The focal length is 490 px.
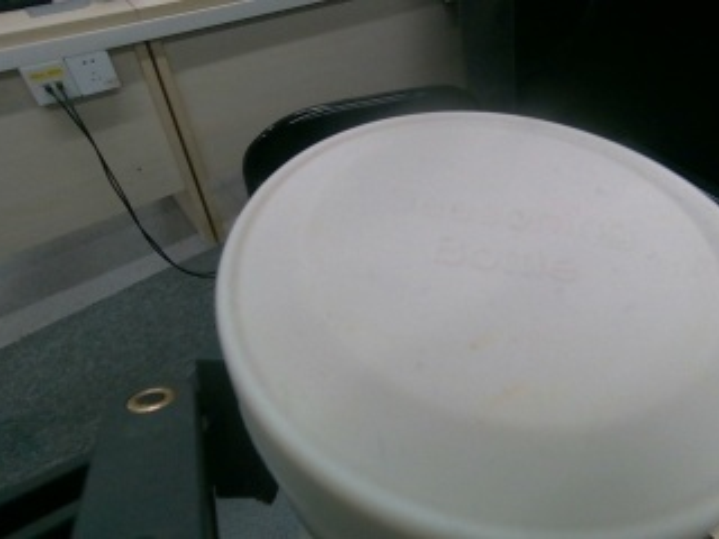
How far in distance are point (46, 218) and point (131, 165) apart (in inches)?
10.50

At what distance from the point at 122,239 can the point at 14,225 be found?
1.256ft

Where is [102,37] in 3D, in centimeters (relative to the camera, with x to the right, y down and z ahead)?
(-63.1, -57.5, 126.2)

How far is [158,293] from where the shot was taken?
154.5cm

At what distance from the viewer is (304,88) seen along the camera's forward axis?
5.518ft

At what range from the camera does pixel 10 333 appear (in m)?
1.473

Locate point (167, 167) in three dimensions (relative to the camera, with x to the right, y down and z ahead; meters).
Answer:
(-0.587, -0.315, 1.561)

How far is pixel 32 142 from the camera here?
130.3 centimetres

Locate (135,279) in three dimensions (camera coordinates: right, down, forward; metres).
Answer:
(-0.697, 0.032, 1.601)

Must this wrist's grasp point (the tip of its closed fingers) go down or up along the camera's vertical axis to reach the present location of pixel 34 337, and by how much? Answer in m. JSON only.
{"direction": "down", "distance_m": 0.186}

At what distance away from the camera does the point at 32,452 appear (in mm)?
1181

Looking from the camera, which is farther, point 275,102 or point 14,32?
point 275,102

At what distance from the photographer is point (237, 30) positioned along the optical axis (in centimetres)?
145.4

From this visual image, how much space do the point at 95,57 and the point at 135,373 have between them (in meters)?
0.809

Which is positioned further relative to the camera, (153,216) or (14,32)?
(153,216)

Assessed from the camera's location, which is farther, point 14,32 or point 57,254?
point 57,254

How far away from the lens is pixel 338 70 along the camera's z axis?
1713mm

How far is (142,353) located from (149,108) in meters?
0.685

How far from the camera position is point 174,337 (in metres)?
1.414

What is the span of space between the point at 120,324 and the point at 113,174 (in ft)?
1.426

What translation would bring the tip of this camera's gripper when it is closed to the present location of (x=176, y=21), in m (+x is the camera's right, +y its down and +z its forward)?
(-0.504, -0.669, 1.231)

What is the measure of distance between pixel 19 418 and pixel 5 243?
46.9 centimetres

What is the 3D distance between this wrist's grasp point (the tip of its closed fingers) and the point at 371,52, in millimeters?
1821

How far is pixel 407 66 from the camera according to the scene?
188.1cm
